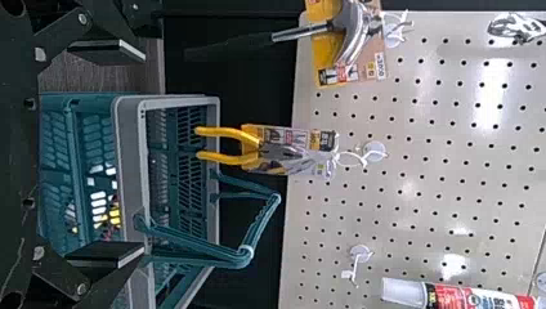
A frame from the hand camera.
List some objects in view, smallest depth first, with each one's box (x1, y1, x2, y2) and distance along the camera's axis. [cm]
- teal plastic shopping basket: [39, 93, 281, 308], 30.5 cm
- shiny metal tool: [487, 12, 546, 44], 31.8 cm
- shiny metal tool: [184, 0, 381, 67], 33.1 cm
- yellow handled pliers: [194, 126, 303, 165], 38.6 cm
- white pegboard hook: [381, 10, 413, 49], 40.4 cm
- white pegboard hook: [334, 140, 388, 169], 44.1 cm
- white pegboard hook: [341, 245, 373, 288], 47.7 cm

